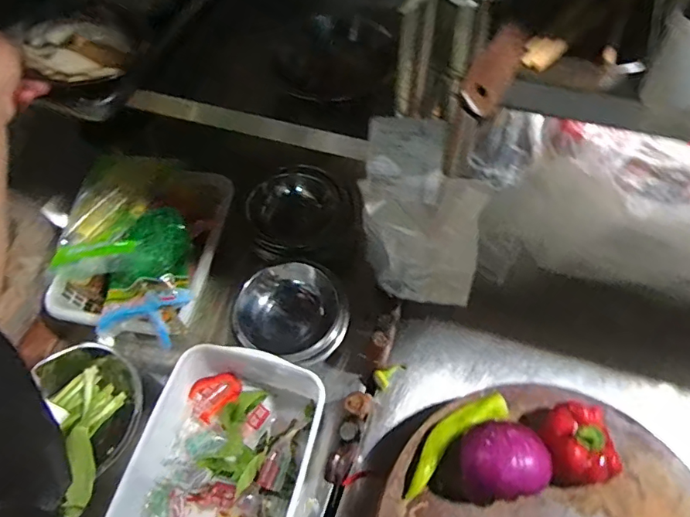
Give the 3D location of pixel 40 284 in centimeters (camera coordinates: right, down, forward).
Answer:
(-50.9, 4.4, 83.1)

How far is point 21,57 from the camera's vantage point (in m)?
0.525

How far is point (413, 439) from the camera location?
0.653m

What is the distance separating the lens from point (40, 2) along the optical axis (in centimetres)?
88.1

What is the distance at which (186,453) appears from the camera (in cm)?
72.8

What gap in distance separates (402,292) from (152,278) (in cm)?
36.8

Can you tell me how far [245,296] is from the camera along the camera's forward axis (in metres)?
0.773

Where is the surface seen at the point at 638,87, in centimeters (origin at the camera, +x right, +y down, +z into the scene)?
(24.4, -14.2, 42.4)

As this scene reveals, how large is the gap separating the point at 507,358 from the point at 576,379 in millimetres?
103

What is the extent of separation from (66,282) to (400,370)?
0.551 m

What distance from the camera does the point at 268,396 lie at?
77.4 cm

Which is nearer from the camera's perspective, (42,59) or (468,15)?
(468,15)

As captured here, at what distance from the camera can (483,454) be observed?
1.871 ft

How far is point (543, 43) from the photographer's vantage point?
387 millimetres

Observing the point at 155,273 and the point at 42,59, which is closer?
the point at 42,59

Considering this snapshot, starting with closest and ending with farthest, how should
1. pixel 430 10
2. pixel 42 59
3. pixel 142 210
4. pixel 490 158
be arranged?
pixel 430 10, pixel 42 59, pixel 142 210, pixel 490 158

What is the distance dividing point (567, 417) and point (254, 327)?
42.8cm

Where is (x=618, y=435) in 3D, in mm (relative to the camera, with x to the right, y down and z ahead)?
(350, 227, 654)

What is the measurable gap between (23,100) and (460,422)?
64.2 cm

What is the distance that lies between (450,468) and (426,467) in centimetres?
3.1

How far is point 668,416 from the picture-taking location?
763 mm

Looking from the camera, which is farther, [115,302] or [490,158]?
[490,158]

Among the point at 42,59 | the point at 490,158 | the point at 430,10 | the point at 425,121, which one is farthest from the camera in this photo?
the point at 490,158
